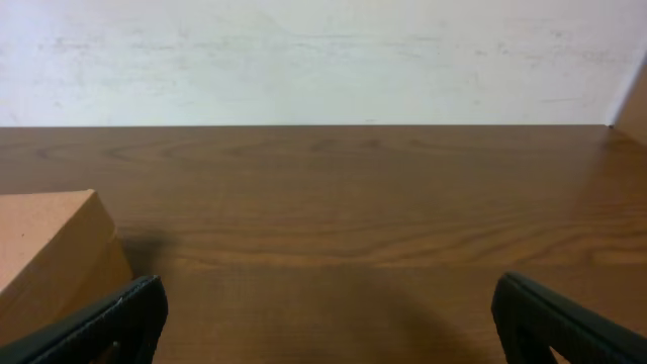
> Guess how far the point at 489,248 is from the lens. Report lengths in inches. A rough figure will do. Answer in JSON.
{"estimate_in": 13}
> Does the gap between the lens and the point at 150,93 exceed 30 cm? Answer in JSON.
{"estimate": true}
